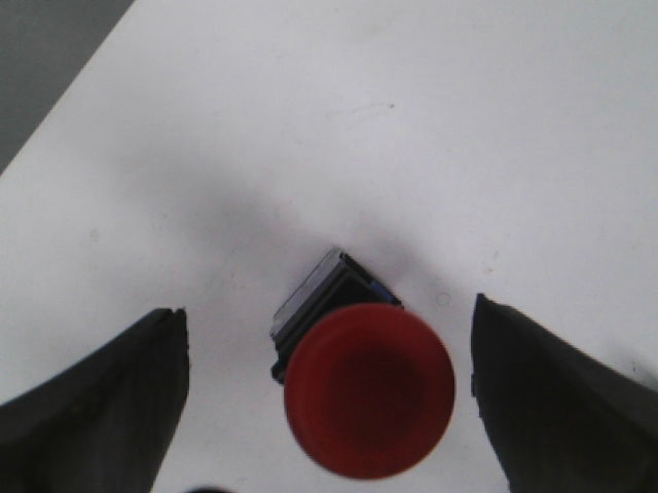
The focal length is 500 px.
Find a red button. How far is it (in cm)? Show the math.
Location: (368, 389)
Edges: (284, 391), (454, 391)
Size in pixels = 454 − 284 = 170 px
True size ≈ 3.9 cm
Distance from the camera = focal length × true size / size in pixels = 500 × 3.9 / 170 = 11.5 cm
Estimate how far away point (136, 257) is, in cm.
17.6
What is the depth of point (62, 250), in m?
0.172
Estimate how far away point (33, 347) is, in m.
0.173
